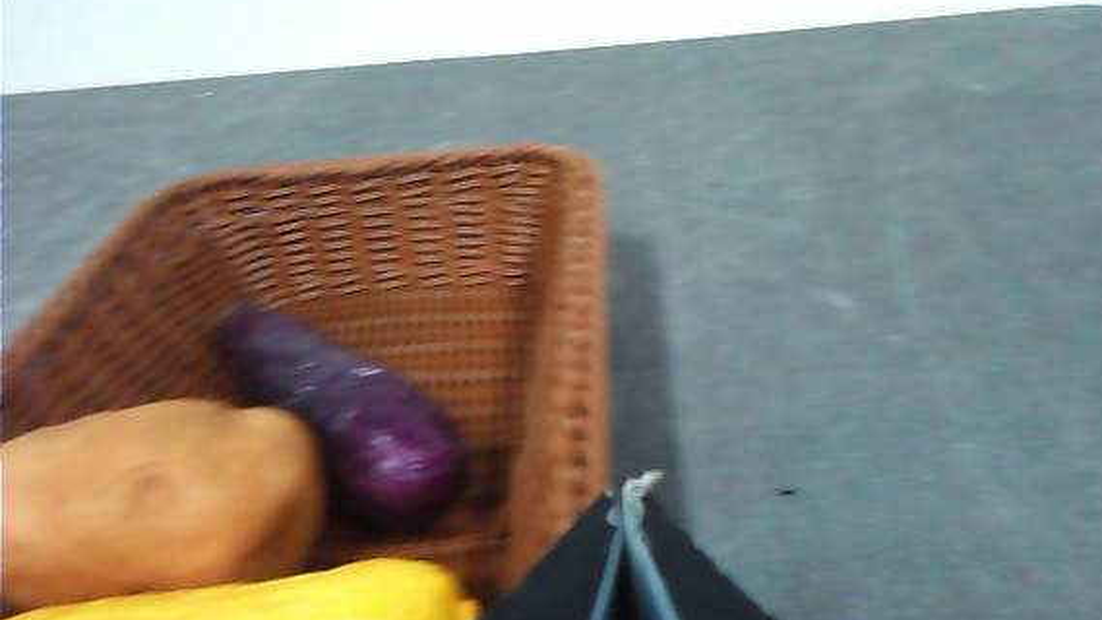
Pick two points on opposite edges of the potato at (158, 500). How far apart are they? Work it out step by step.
Physical span ≈ 5.1 cm
Edge pixels: (147, 405), (170, 589)
Span in the image = √((170 - 147)² + (589 - 405)²) = 185 px
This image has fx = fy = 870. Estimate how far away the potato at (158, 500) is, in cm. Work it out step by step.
Distance from the camera = focal length × physical span / span in the image = 870 × 5.1 / 185 = 24.0 cm
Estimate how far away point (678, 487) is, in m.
0.297
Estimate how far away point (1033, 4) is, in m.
0.686
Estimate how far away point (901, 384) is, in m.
0.334
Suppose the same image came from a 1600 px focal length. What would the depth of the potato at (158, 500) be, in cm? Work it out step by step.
Distance from the camera = focal length × physical span / span in the image = 1600 × 5.1 / 185 = 44.1 cm
